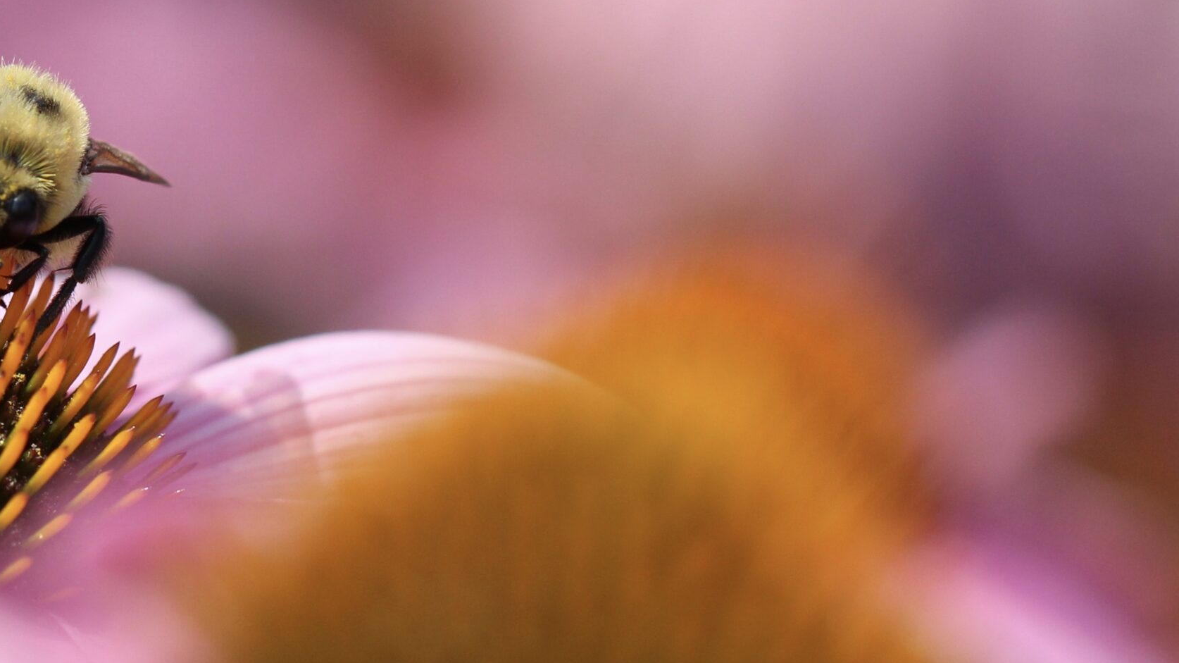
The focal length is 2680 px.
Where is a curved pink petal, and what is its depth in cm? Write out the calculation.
Location: (325, 404)
Endpoints: (170, 444), (577, 379)
Size in pixels = √((577 - 170)² + (444 - 379)²) = 412 px
Actual size ≈ 1.8 cm
Distance = focal length × actual size / size in pixels = 2680 × 1.8 / 412 = 11.7 cm
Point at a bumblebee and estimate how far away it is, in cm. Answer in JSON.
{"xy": [2, 166], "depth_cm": 12.0}
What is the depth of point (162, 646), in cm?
10.3
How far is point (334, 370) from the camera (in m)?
0.12
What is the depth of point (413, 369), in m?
0.12
